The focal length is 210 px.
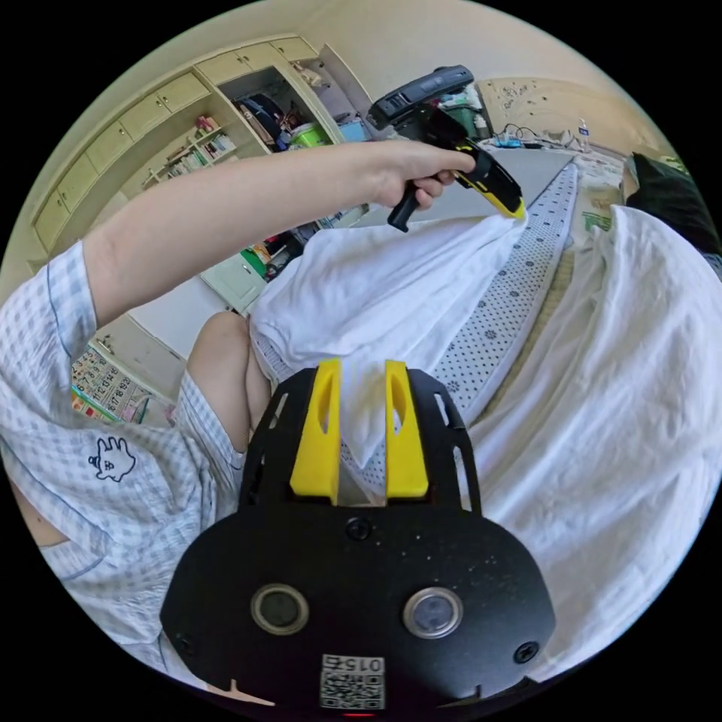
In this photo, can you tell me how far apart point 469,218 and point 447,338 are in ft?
1.170

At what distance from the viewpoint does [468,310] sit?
0.333 metres

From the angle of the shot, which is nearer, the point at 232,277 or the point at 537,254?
the point at 537,254

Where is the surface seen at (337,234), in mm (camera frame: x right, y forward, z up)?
(-100, 740, 529)

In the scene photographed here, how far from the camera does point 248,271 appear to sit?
8.389ft

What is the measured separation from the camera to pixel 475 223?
38.4 centimetres

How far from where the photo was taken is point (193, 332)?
3046 millimetres

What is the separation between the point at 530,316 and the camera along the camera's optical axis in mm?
277

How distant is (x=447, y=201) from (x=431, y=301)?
58.0cm

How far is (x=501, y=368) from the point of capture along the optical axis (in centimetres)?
26.3

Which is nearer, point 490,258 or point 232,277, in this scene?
point 490,258

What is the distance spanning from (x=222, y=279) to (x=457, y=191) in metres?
2.933

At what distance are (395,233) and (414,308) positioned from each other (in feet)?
1.234

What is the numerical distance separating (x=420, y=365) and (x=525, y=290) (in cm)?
24.6

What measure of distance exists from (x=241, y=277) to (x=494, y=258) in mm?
3116

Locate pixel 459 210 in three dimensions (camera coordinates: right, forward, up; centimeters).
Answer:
(30.9, 53.1, 50.5)

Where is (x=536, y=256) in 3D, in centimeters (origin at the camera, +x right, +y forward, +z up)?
(36.5, 32.0, 23.6)

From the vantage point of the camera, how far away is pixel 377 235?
0.609 metres

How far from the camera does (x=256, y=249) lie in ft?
8.823

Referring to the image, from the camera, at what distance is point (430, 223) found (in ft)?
1.651
